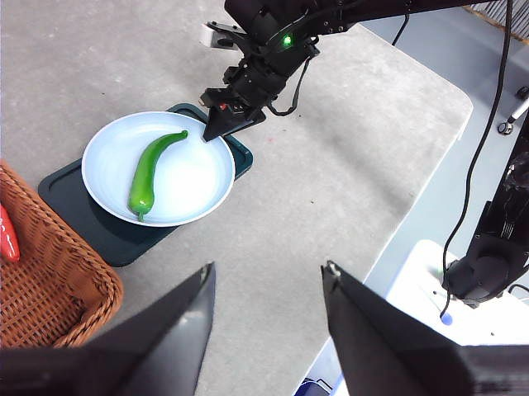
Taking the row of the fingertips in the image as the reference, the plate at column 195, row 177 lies above it.
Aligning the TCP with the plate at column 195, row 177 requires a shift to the left.
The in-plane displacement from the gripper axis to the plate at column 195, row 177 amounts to 11.0 cm to the left and 9.2 cm down.
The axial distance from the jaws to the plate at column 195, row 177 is 41.0 cm.
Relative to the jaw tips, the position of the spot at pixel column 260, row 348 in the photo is lower.
